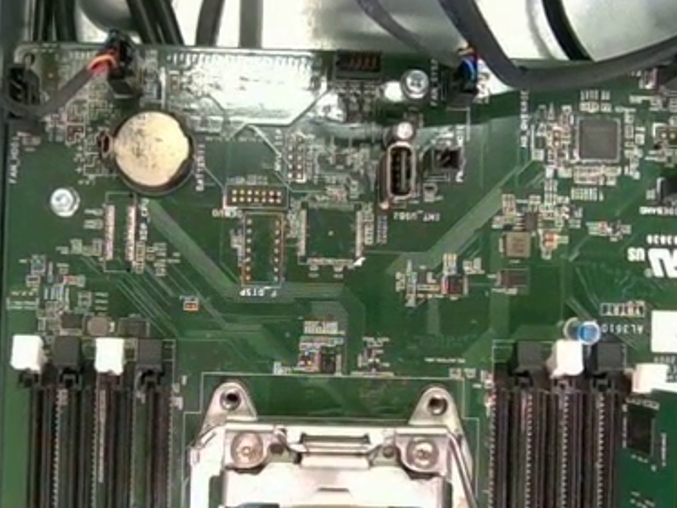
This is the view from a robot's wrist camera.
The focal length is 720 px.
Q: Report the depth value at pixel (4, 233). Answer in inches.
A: 7.4 in.
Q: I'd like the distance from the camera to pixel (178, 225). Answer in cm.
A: 19.4 cm.
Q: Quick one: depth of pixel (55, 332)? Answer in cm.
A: 18.8 cm.
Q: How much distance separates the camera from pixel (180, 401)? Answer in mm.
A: 189 mm.
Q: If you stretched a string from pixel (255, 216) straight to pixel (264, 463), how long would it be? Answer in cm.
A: 6.6 cm.
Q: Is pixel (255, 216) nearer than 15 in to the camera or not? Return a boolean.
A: True
